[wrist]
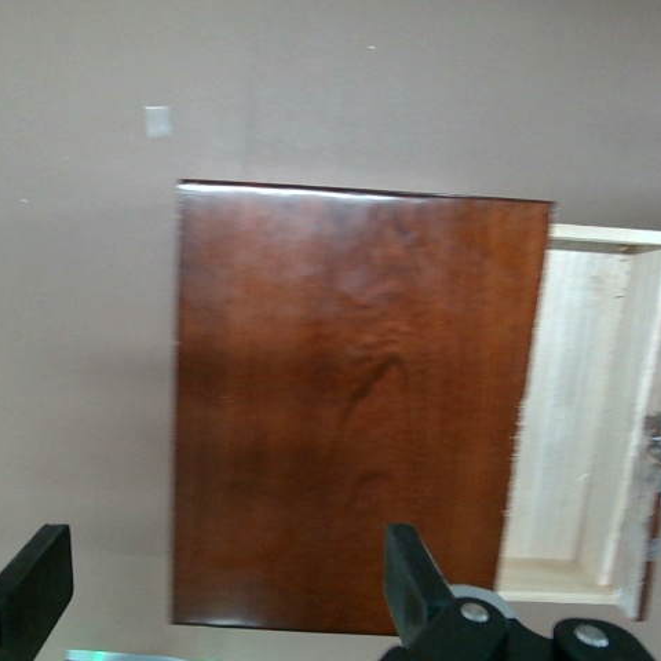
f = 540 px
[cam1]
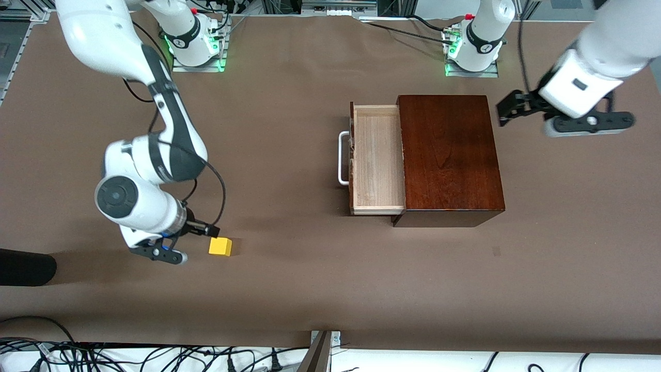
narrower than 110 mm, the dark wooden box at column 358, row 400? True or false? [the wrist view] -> false
